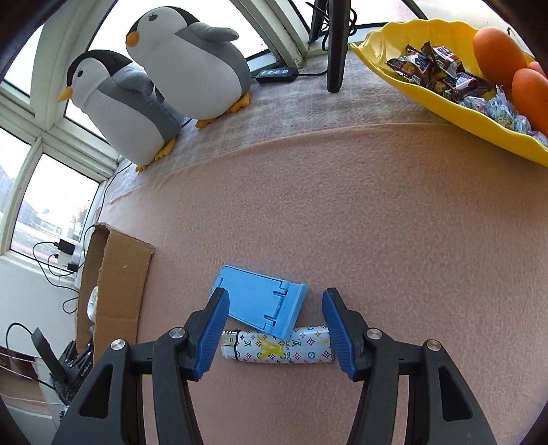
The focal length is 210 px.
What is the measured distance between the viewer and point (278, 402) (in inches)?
4.48

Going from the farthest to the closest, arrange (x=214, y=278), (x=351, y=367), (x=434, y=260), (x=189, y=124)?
(x=189, y=124)
(x=214, y=278)
(x=434, y=260)
(x=351, y=367)

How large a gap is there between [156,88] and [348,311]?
1.211 ft

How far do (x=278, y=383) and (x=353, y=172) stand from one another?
158 mm

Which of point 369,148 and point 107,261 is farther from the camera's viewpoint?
point 107,261

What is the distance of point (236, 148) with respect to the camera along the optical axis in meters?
0.221

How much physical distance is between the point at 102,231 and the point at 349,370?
40.6 cm

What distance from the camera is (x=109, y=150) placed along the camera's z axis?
0.528 metres

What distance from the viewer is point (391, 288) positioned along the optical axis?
10.7cm

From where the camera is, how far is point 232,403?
0.129 metres

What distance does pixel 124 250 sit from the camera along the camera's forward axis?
201 millimetres

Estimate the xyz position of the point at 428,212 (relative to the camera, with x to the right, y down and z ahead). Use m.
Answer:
(0.096, -0.016, 0.107)

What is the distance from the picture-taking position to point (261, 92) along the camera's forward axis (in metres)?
0.245

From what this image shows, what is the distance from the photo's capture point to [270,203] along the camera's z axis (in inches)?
6.66

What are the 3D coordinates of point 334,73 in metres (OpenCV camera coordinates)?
(0.060, -0.166, 0.160)

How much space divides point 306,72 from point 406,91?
17.3cm

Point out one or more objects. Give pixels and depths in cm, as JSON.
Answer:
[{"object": "lighter", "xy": [277, 348], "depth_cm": 11.8}]

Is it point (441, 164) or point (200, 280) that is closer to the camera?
point (441, 164)
